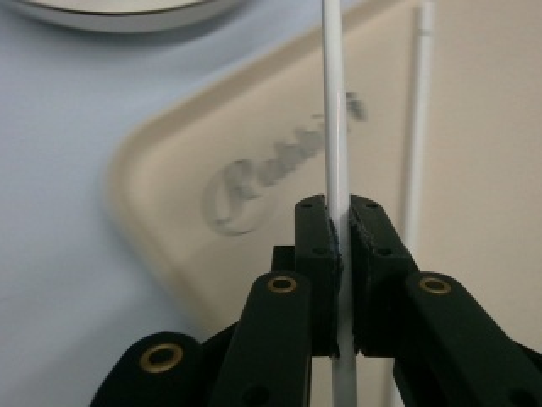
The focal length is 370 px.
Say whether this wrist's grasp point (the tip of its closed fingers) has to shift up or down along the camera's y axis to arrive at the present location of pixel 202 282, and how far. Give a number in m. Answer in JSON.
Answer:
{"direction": "down", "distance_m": 0.025}

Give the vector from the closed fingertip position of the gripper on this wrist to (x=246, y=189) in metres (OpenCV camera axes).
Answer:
(-0.031, -0.014, 0.063)

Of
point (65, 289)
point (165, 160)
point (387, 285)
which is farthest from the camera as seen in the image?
point (165, 160)

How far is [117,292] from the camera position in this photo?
0.508 feet

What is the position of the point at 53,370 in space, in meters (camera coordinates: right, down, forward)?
(-0.081, 0.062, 0.144)

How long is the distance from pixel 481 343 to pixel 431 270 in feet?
0.388

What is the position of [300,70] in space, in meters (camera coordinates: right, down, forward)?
(0.017, -0.075, 0.206)

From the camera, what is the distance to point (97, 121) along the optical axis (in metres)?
0.189

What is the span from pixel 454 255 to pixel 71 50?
0.733 ft

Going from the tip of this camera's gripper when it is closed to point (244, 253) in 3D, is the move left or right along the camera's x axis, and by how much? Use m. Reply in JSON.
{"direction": "left", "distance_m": 0.031}

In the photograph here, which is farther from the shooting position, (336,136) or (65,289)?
(65,289)

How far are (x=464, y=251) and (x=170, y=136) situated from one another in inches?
5.95

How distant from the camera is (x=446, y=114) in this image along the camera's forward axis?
0.198 meters

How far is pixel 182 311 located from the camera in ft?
0.499

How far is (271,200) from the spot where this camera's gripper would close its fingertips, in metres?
0.064

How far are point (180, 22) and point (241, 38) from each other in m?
0.041

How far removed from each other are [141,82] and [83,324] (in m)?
0.122

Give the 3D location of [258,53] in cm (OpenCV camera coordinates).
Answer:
(-0.7, -8.6, 21.3)

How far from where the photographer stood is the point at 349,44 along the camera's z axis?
0.217 m

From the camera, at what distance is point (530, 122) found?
0.651ft

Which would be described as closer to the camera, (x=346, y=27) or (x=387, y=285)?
(x=387, y=285)

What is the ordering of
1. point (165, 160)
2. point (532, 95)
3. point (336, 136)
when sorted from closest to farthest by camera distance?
point (336, 136), point (165, 160), point (532, 95)

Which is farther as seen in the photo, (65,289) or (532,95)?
(532,95)

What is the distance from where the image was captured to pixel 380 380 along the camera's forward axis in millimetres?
138

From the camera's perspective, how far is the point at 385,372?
0.454 feet

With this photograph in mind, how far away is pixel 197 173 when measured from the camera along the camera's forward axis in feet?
0.583

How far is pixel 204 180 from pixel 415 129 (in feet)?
0.376
